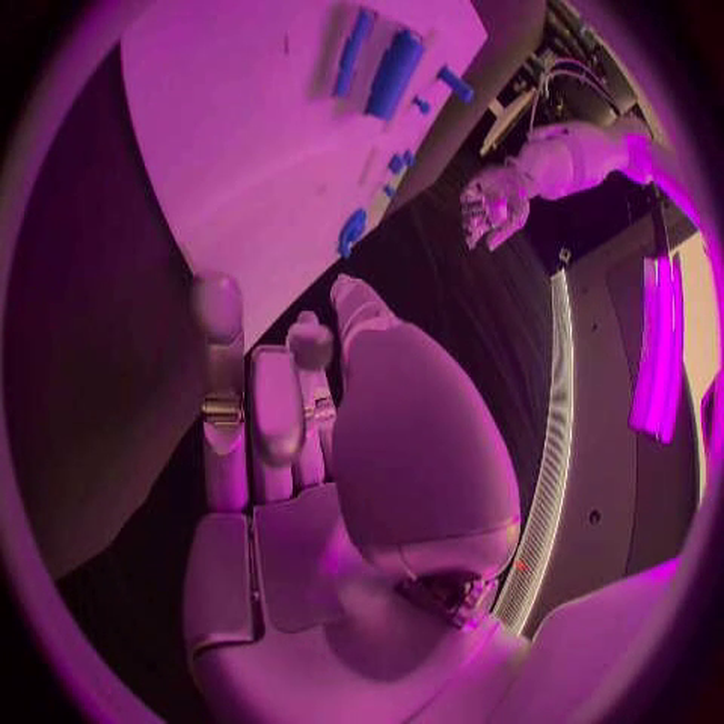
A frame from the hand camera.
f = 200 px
(1) Check whether the distance from the camera to pixel <284, 166> exceeds 20 cm.
1: No
2: Yes
Solution: 1
(2) Pixel <242, 239> is how far from pixel <380, 171>?
1: 12.0 cm
2: 22.3 cm
Solution: 2
(3) Which is the more distant of pixel <242, 239> and pixel <239, 272>?
1: pixel <242, 239>
2: pixel <239, 272>
Solution: 2
